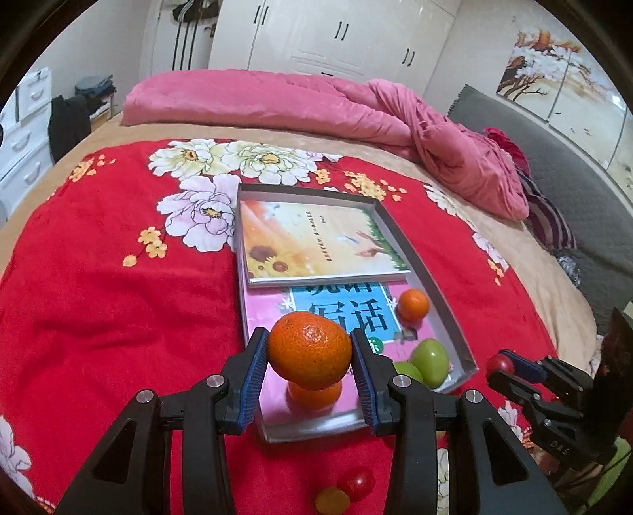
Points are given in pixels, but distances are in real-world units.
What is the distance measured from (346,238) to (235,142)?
0.986 feet

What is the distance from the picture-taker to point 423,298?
0.255m

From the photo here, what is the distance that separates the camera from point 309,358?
0.325 ft

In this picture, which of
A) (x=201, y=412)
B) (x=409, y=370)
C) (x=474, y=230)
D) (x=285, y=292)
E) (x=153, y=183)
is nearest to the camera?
(x=201, y=412)

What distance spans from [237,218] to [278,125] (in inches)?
18.03

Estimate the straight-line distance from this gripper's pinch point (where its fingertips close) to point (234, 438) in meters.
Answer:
0.107

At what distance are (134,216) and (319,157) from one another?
0.369m

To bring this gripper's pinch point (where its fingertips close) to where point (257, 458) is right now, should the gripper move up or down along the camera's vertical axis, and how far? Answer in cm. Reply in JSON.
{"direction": "down", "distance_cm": 10.3}

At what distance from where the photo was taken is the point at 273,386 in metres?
0.180

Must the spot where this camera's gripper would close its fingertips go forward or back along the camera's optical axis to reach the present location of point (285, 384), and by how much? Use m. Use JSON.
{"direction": "forward", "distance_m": 0.054}

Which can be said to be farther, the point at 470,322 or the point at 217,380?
the point at 470,322

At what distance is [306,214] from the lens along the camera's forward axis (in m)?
0.331

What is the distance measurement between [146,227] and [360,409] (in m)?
0.297

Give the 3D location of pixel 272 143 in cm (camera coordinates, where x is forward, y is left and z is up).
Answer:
(51.3, 9.1, 30.0)

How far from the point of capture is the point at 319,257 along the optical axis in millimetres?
281

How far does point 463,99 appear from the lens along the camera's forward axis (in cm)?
145.7

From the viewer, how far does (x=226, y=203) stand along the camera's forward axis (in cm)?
31.5

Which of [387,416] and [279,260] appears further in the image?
[279,260]

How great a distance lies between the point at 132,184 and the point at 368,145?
67.2cm

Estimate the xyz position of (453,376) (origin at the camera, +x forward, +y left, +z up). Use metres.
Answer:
(0.219, -0.158, -0.116)

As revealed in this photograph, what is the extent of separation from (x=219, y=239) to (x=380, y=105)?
94.6cm

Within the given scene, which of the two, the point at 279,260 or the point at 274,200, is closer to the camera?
the point at 279,260

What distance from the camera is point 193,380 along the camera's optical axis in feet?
0.544

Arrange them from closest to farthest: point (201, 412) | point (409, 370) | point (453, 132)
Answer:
point (201, 412), point (409, 370), point (453, 132)

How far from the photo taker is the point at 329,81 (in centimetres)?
93.5

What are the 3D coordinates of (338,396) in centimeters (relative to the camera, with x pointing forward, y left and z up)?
(16.4, -2.0, -9.3)

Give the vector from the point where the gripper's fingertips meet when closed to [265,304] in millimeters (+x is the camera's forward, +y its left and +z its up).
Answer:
(100, 44, 3)
